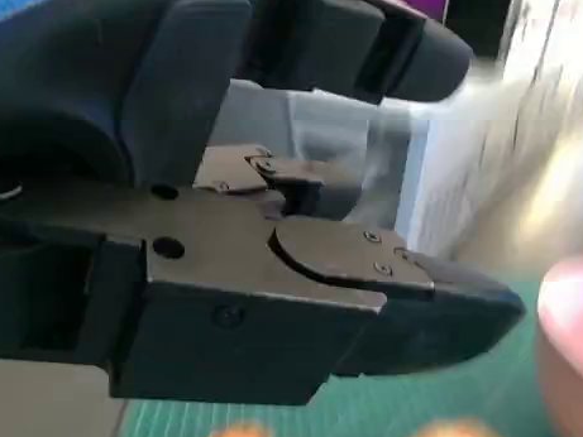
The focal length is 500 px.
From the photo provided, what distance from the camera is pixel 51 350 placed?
0.064 m

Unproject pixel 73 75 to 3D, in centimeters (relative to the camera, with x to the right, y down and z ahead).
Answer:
(-2.6, -1.7, 5.8)

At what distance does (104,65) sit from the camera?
0.060 meters

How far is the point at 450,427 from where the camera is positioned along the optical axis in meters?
0.320

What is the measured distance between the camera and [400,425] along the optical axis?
1.048 ft

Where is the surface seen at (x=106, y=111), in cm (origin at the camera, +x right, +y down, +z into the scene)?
(-2.4, -1.4, 6.3)

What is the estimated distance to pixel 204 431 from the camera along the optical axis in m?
0.298

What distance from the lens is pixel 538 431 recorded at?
0.323 metres

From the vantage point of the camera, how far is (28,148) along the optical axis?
0.193ft

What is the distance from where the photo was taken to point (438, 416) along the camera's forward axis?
1.075 ft

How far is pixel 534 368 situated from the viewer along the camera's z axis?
1.246 feet

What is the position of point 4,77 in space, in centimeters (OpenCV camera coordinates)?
(-3.1, -1.5, 5.2)
